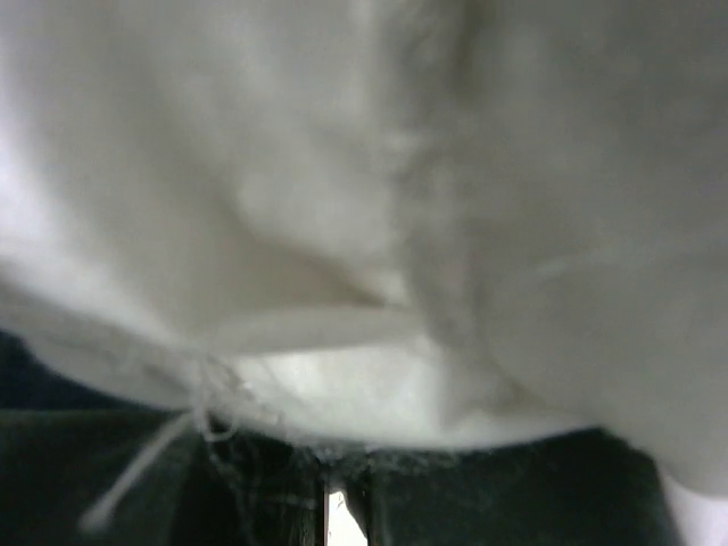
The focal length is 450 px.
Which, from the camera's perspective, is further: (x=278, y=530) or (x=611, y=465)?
(x=278, y=530)

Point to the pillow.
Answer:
(364, 171)

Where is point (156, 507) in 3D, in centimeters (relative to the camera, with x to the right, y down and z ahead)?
(-1.4, 1.6, 3.0)

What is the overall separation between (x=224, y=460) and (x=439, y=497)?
19 mm

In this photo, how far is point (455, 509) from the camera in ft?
0.10

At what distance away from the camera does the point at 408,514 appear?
0.03 metres

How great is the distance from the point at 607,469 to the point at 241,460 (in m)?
0.03

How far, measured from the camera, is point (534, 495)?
3.1 cm

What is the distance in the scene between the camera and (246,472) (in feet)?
0.15

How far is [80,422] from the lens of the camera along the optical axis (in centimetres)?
3.4

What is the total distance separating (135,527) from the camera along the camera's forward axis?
0.096ft

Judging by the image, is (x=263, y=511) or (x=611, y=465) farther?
(x=263, y=511)

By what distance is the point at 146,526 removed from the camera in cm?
2.9

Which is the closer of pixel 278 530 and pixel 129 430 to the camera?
pixel 129 430

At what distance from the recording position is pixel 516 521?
0.097 feet

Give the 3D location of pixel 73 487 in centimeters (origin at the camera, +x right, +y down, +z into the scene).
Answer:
(-2.0, 1.5, 3.1)
